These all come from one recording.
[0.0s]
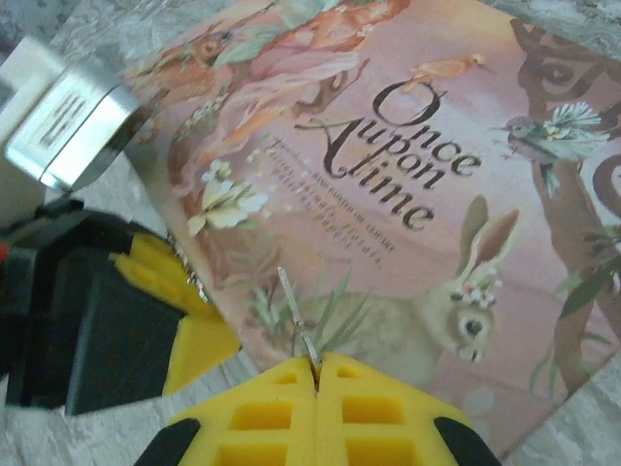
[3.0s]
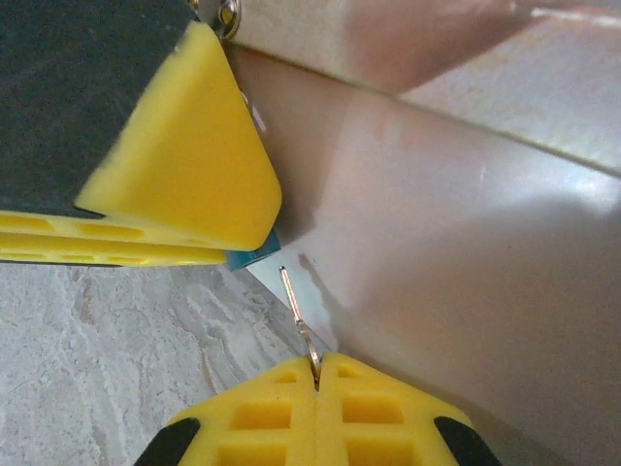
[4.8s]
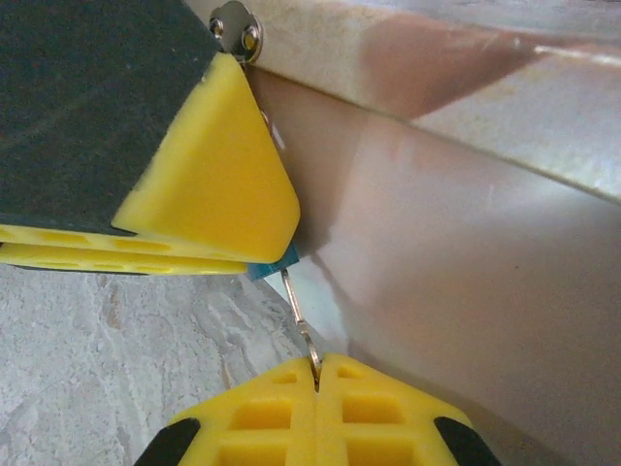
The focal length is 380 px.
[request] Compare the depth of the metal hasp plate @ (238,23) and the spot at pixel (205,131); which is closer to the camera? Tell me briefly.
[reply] The spot at pixel (205,131) is in front.
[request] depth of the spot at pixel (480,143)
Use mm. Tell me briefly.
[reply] Looks like 57 millimetres.
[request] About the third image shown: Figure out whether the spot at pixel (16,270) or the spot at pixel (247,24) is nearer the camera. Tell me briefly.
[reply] I'd say the spot at pixel (247,24).
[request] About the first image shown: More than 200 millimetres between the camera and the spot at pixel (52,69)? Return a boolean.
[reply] false
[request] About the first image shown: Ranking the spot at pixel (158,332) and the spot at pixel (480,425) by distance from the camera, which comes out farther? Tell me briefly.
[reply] The spot at pixel (158,332).
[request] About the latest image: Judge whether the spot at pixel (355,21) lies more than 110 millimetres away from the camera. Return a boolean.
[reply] false
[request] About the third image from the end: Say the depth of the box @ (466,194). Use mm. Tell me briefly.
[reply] 132 millimetres, roughly.
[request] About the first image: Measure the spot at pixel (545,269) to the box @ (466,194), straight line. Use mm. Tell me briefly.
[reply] That's roughly 35 millimetres.
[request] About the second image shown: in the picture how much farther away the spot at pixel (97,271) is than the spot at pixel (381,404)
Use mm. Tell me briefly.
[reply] Roughly 167 millimetres.
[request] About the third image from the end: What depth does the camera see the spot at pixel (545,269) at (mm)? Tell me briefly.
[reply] Somewhere near 116 millimetres.
